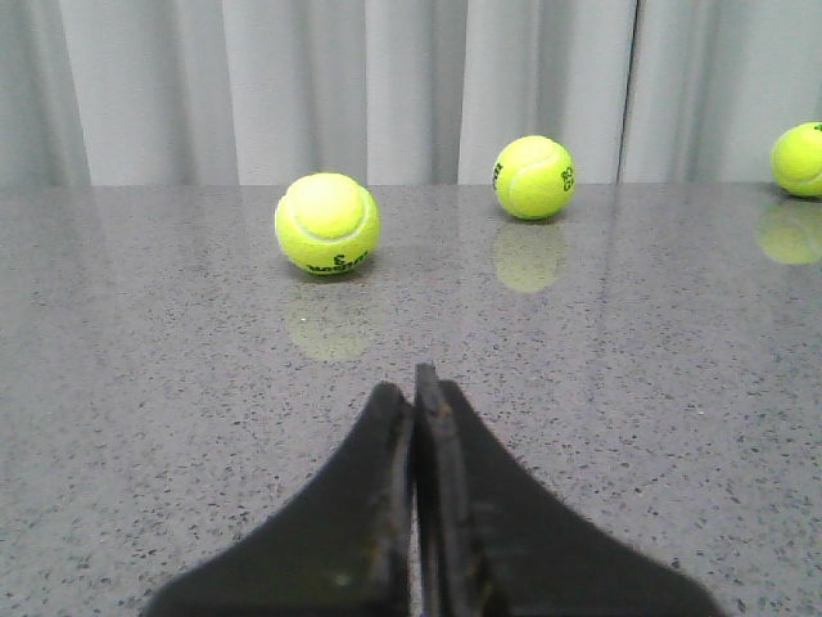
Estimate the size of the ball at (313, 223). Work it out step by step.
True size ~ 6.8 cm
Edges: (275, 223), (379, 223)
Apparent size = 379 - 275 = 104 px
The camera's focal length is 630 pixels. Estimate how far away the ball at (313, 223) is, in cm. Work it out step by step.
Distance from the camera = focal length * true size / apparent size = 630 * 6.8 / 104 = 41.2 cm
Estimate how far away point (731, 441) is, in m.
0.255
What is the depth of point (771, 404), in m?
0.277
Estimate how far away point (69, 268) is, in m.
0.478
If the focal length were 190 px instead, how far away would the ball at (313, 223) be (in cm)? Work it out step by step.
Distance from the camera = focal length * true size / apparent size = 190 * 6.8 / 104 = 12.4 cm
